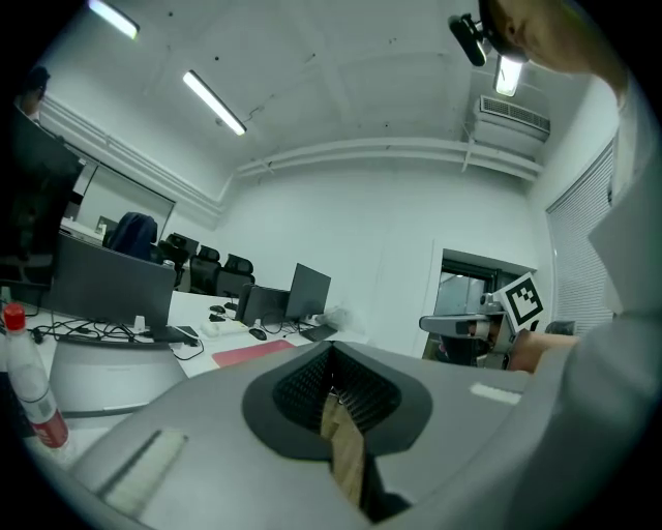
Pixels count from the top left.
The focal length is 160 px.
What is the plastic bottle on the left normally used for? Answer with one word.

Drinking

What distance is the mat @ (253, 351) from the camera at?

2.0 feet.

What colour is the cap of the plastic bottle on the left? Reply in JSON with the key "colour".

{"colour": "red"}

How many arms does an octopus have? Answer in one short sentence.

An octopus has eight arms.

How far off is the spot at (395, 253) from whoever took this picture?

5.2 feet.

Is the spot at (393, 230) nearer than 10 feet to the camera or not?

Yes.

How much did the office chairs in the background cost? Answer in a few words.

Can't tell from the photo.

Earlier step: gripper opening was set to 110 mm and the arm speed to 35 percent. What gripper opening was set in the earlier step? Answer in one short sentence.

The gripper opening was set to 110 mm.

